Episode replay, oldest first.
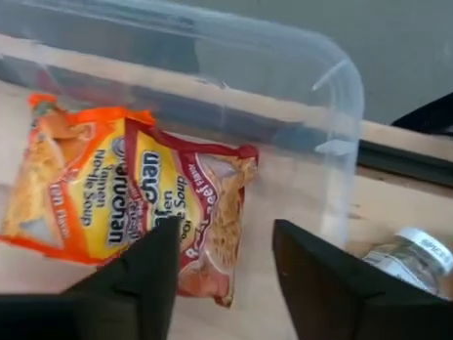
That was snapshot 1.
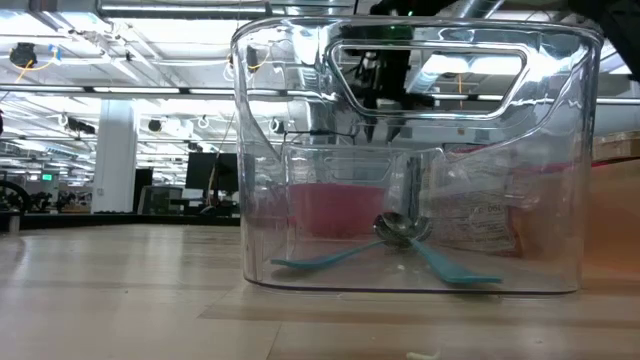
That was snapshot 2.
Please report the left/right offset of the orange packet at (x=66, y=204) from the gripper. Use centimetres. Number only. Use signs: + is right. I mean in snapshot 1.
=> -11.2
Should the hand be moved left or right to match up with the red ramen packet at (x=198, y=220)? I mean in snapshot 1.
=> left
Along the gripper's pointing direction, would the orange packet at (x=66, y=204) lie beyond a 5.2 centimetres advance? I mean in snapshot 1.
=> Yes
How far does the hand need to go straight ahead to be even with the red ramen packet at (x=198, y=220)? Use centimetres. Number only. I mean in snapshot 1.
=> 10.9
